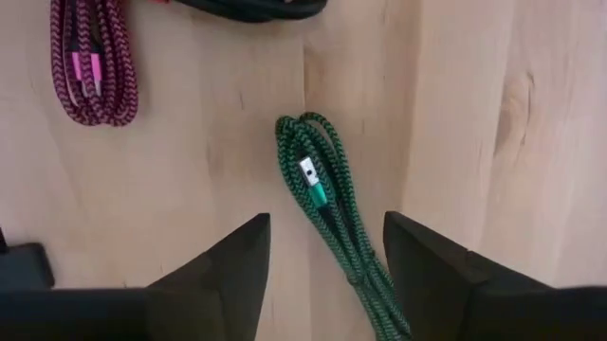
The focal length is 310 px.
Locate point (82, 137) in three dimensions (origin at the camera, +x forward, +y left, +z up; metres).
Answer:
(0.138, 0.099, 0.016)

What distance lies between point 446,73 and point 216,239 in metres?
0.134

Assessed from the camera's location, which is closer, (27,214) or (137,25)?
(137,25)

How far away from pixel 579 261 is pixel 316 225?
0.494 feet

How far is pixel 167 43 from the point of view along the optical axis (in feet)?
0.423

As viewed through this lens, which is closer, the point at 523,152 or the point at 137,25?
the point at 137,25

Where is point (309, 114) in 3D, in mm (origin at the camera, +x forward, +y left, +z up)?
(137, -4, 26)

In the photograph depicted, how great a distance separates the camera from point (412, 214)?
155 millimetres

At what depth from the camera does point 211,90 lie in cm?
13.5

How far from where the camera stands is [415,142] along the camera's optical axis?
14.5cm

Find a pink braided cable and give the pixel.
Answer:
(95, 57)

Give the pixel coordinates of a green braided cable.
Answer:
[326, 208]

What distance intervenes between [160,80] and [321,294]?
5.21 inches

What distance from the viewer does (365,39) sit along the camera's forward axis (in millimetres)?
132

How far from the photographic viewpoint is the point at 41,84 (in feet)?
0.431

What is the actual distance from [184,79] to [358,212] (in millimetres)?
100

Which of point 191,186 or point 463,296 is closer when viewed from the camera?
point 463,296

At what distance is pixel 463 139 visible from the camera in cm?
14.6

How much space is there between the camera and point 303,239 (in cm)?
15.6
